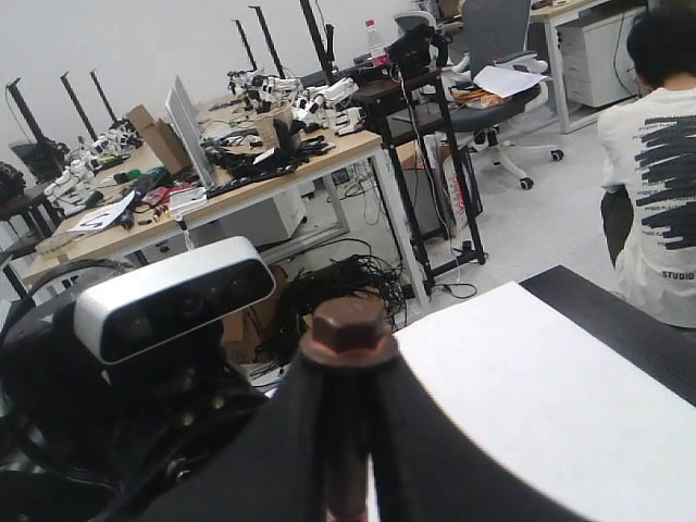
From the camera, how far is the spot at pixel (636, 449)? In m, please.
About 0.49 meters from the camera.

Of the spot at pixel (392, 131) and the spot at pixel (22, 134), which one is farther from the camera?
the spot at pixel (22, 134)

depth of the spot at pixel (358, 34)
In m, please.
About 4.22 meters.

